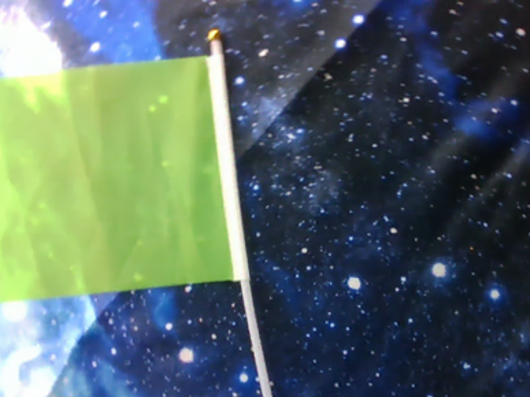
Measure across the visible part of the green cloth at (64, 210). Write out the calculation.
Actual size ≈ 13.6 cm
Opposite edges: (50, 76), (74, 295)
Apparent size = √((74 - 50)² + (295 - 76)²) = 220 px
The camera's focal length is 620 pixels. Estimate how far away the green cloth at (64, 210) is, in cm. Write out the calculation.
Depth = focal length · actual size / apparent size = 620 · 13.6 / 220 = 38.3 cm
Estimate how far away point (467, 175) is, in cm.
38.3
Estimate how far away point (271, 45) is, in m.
0.38
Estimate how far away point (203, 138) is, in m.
0.38
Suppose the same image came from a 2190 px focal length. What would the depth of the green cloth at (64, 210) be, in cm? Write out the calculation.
Depth = focal length · actual size / apparent size = 2190 · 13.6 / 220 = 135.4 cm
